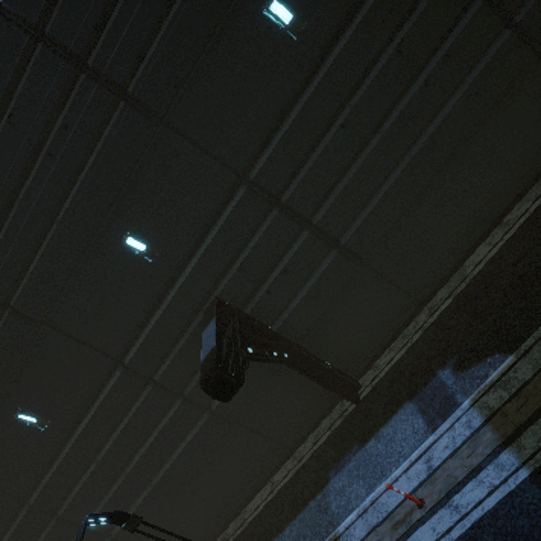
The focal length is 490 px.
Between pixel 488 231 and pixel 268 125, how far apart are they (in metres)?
6.33

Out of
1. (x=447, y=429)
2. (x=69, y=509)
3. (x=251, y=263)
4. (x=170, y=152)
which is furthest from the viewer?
(x=69, y=509)

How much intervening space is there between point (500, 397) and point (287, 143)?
7.08 metres

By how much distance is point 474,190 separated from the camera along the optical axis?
12.5 m

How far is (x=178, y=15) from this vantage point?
1039 cm

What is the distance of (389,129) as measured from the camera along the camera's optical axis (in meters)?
11.6

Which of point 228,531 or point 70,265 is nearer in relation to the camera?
point 70,265

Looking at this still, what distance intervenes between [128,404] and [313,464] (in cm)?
554

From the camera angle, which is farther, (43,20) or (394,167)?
(394,167)

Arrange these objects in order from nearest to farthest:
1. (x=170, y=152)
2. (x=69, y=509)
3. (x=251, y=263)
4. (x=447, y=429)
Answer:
1. (x=447, y=429)
2. (x=170, y=152)
3. (x=251, y=263)
4. (x=69, y=509)

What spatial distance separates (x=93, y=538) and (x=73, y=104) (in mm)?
13099

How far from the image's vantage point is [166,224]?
12.0m

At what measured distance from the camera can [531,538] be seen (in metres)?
7.42

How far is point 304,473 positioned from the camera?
13565 mm

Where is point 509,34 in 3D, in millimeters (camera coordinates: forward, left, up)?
(11165, -5159, 5033)

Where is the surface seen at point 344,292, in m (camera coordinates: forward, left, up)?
(13.10, -1.97, -0.65)

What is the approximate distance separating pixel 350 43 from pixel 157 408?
10.4 meters

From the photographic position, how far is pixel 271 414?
46.7ft

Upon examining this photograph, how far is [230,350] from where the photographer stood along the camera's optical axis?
10.3m

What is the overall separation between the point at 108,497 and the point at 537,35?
1662cm

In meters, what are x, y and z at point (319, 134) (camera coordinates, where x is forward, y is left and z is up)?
(11.47, -1.11, 3.04)

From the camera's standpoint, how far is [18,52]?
1030 cm

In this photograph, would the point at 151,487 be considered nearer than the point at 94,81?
No
